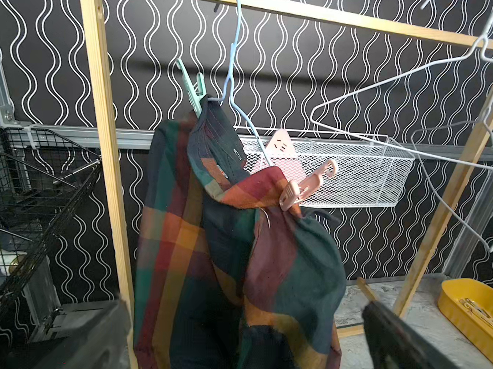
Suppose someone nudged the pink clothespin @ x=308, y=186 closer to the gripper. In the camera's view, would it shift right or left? left
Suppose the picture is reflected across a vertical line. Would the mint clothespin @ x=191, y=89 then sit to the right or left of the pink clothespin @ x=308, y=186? right
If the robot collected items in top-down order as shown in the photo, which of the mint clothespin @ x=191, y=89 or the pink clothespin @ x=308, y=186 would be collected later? the pink clothespin
